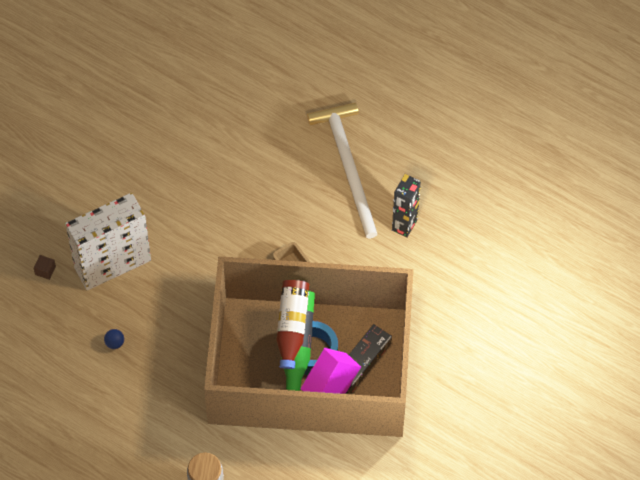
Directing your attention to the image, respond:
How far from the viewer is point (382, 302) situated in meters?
4.712

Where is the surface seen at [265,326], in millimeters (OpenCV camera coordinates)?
(-114, 181, 4715)

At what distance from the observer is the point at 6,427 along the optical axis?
4.608 m

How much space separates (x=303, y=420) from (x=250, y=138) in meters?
0.707

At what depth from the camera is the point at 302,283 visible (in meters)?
4.543

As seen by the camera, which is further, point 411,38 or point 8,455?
point 411,38

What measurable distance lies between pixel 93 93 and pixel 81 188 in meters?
0.242

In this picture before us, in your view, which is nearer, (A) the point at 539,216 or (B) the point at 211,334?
(B) the point at 211,334

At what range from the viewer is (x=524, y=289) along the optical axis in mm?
4762

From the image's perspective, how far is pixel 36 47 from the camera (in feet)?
16.555

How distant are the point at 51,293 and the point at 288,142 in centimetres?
62.1

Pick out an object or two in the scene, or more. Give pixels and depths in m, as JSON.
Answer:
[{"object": "hammer", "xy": [347, 158], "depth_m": 4.883}, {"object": "block", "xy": [331, 373], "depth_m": 4.504}]

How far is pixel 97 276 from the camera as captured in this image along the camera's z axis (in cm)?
472.8

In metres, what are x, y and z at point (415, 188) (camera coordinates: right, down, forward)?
(0.198, -0.107, 4.678)

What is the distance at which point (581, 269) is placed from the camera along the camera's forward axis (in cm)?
478.5

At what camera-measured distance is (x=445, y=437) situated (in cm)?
460.1

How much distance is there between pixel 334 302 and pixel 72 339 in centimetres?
55.3
